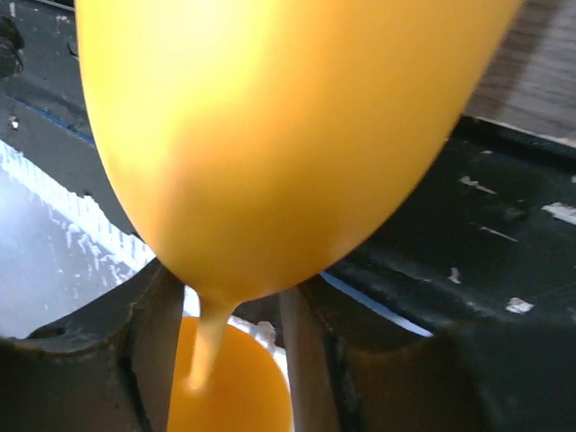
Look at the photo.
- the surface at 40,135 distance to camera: 25 cm
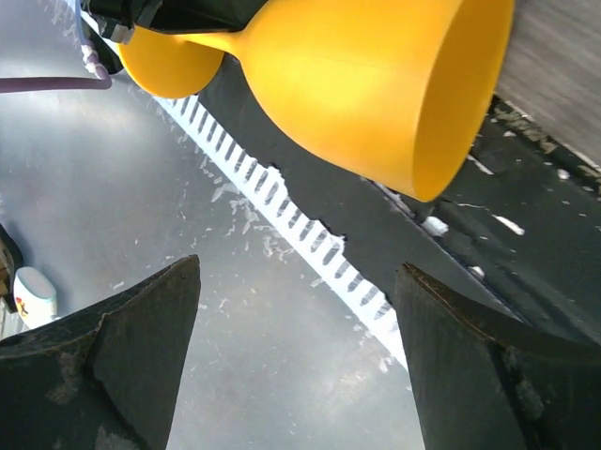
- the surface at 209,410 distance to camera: 34 cm
